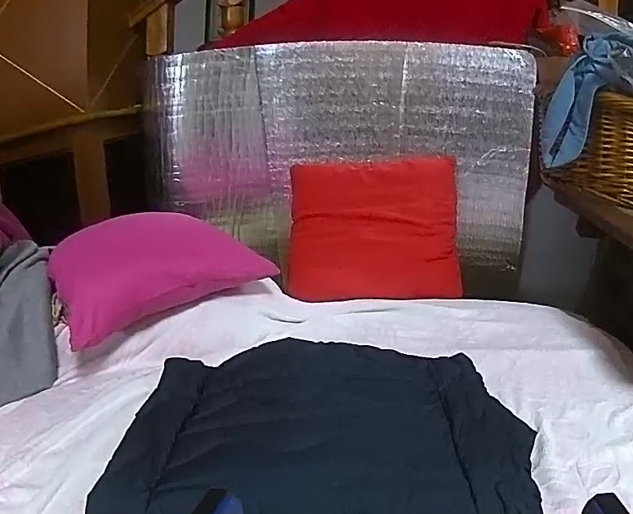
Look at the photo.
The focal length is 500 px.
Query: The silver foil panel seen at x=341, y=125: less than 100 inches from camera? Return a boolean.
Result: True
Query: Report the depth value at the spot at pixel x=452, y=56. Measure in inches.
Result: Approx. 44.2 inches
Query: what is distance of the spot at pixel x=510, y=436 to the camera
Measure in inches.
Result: Approx. 19.9 inches
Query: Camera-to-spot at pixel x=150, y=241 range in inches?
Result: Approx. 35.7 inches
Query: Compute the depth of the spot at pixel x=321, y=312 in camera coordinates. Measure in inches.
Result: Approx. 38.8 inches
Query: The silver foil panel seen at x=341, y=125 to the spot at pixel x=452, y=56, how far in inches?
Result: Approx. 12.7 inches
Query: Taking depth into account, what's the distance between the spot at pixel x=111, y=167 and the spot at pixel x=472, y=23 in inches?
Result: Approx. 37.3 inches
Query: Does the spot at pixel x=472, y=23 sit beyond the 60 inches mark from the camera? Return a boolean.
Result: False
